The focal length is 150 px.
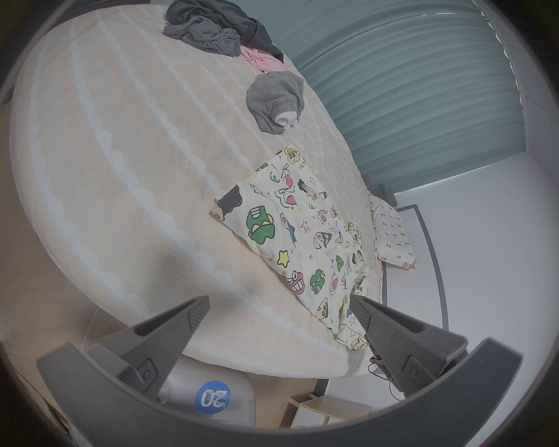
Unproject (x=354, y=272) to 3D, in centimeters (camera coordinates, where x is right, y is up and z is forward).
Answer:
(25.7, -16.7, 46.7)

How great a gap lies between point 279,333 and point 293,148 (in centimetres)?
37.8

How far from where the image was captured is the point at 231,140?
21.9 cm

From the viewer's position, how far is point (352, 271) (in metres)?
0.462

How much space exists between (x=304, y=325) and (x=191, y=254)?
0.225m

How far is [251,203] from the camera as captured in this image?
171mm

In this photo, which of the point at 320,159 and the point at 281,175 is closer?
the point at 281,175

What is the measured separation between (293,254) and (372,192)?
5.383 ft

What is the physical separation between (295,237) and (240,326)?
6.32 inches

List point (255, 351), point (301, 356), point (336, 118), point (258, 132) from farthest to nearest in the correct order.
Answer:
1. point (336, 118)
2. point (258, 132)
3. point (301, 356)
4. point (255, 351)

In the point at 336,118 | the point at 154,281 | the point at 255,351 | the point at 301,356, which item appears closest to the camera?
the point at 154,281

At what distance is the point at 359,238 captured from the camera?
58.3 cm

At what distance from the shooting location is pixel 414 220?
3.808 ft

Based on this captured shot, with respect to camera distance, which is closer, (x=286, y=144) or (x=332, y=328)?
(x=332, y=328)

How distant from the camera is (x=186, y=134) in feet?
0.530

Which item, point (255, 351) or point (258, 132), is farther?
point (258, 132)

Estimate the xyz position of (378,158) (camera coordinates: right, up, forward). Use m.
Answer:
(1.096, 0.713, 1.389)

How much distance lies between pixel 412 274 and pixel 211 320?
4.404ft

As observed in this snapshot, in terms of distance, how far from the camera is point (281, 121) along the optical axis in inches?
11.78

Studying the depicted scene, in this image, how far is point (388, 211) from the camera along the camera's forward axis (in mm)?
1182

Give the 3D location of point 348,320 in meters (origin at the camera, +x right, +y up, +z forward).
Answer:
(0.178, -0.245, 0.321)

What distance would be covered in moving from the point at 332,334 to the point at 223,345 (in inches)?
11.19

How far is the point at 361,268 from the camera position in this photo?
0.510 m
